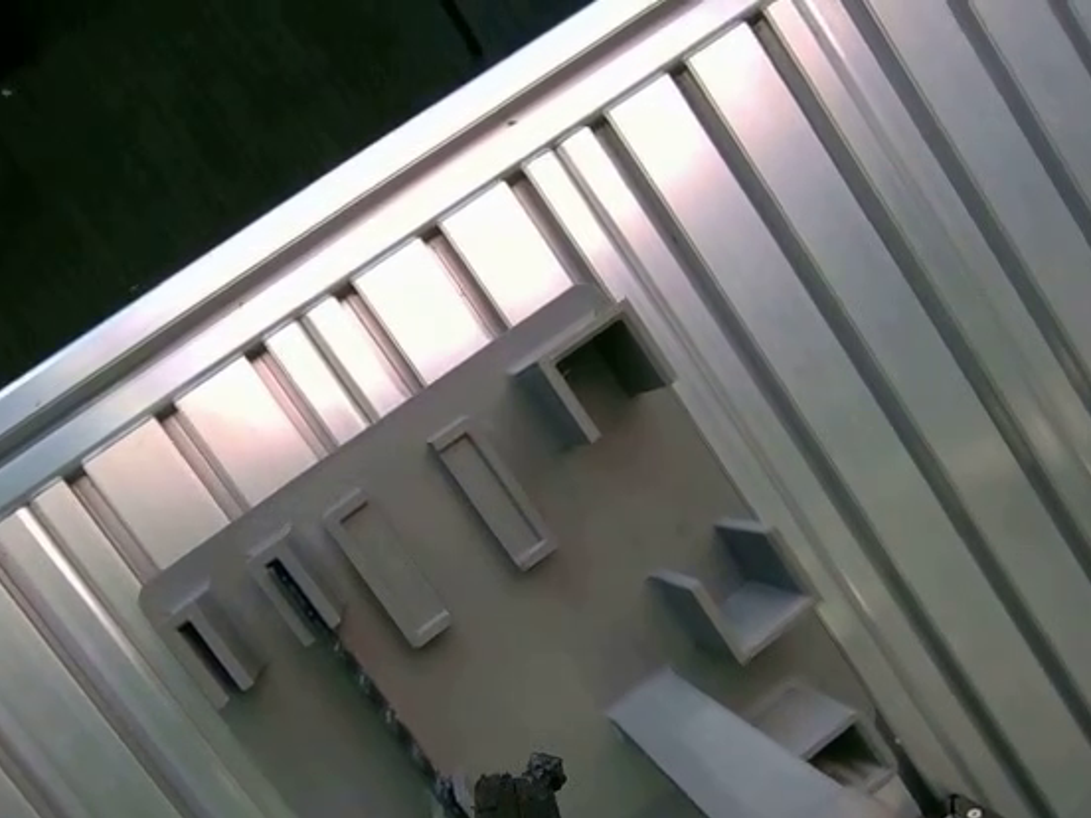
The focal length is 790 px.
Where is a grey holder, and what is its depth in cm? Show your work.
Location: (736, 627)
Endpoints: (688, 627), (787, 552)
Size in the image = √((787 - 688)² + (627 - 552)²) = 124 px
True size ≈ 4.5 cm
Distance = focal length × true size / size in the image = 790 × 4.5 / 124 = 28.7 cm
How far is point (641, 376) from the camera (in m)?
0.28
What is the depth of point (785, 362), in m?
0.31
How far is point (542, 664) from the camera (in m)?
0.30
